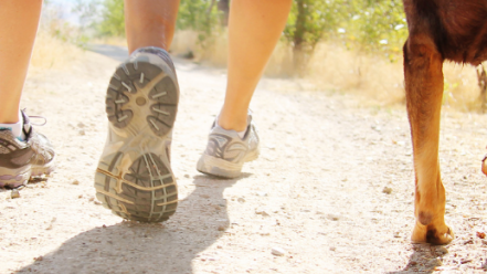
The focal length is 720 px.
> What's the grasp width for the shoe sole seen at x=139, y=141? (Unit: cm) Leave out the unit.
8.7
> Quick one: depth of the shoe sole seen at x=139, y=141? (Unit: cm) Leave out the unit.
101.3
